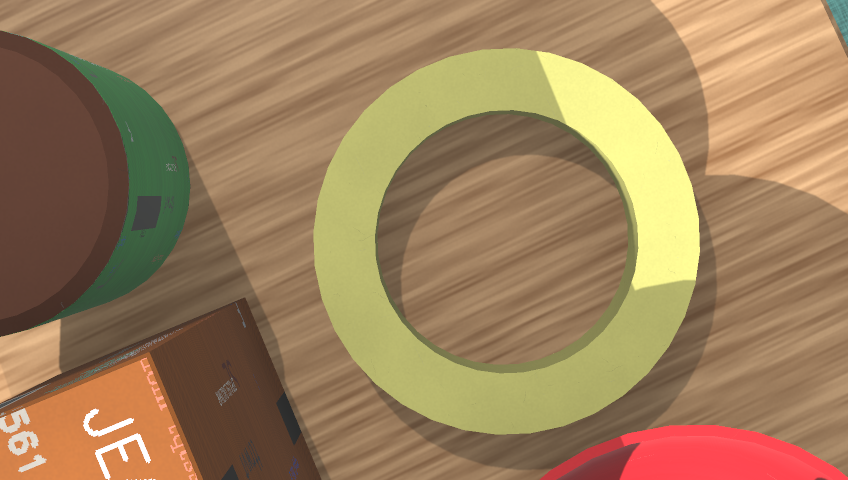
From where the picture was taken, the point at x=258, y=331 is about 49.3 centimeters away.
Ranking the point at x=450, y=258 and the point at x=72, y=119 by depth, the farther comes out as the point at x=450, y=258.
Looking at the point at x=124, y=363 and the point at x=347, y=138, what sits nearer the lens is the point at x=124, y=363.
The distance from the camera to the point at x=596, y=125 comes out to 47.2 centimeters.
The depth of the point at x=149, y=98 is 48.0 centimeters.
